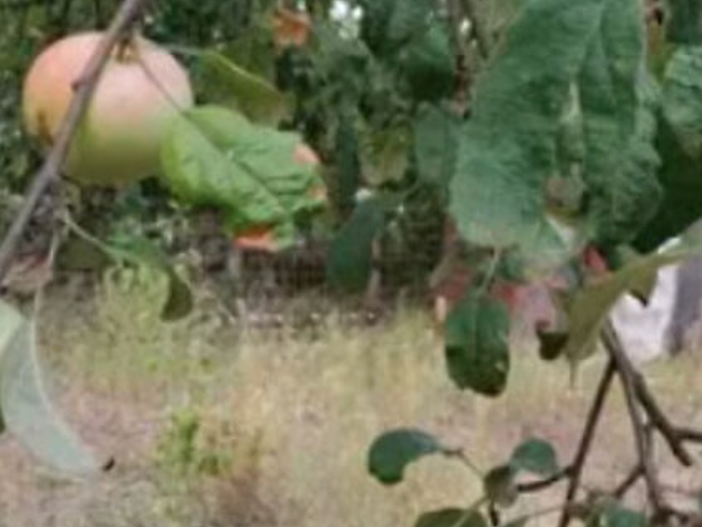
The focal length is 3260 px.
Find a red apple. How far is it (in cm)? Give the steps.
Position in the image: (110, 108)
Opposite edges: (22, 98), (181, 115)
Apparent size = sqrt((181 - 22)**2 + (115 - 98)**2) = 160 px
True size ~ 5.4 cm
Depth = focal length * true size / apparent size = 3260 * 5.4 / 160 = 110.0 cm
